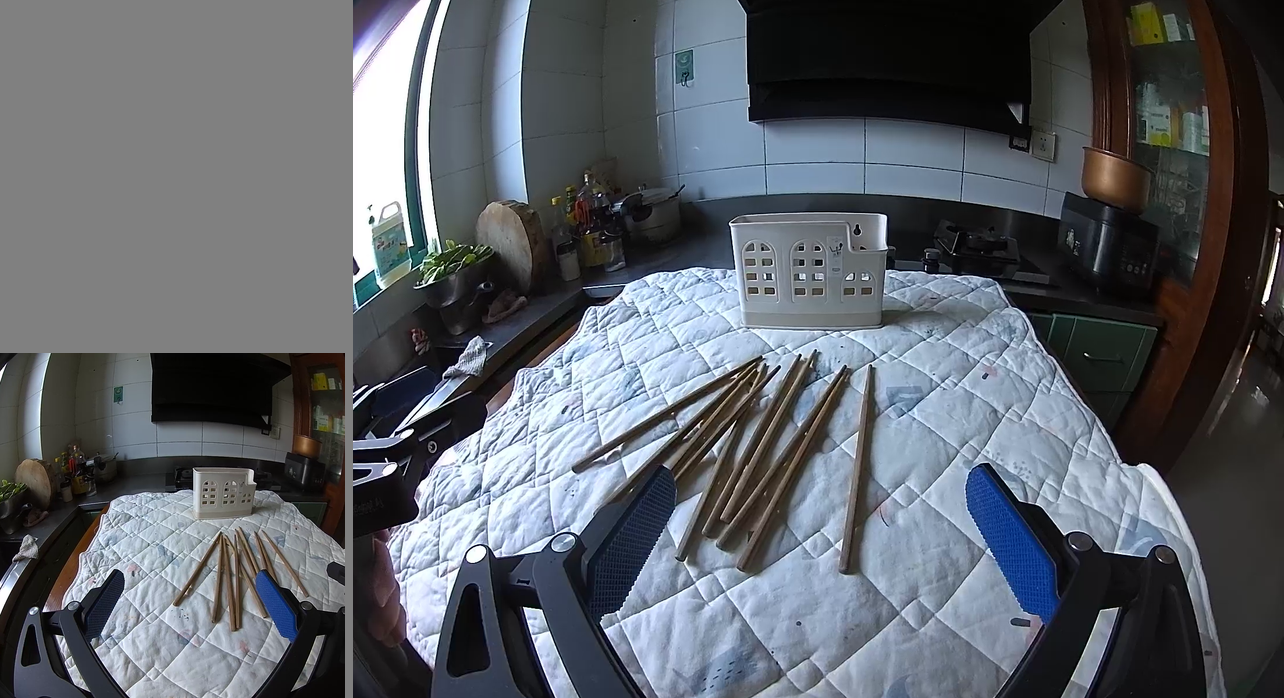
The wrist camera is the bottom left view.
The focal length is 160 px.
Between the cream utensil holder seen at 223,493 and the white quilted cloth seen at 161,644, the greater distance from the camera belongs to the cream utensil holder.
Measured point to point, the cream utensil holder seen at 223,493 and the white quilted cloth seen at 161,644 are 39.9 cm apart.
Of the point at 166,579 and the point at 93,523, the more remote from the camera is the point at 93,523.
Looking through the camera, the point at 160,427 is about 101.9 cm away.
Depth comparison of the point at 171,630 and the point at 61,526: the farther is the point at 61,526.
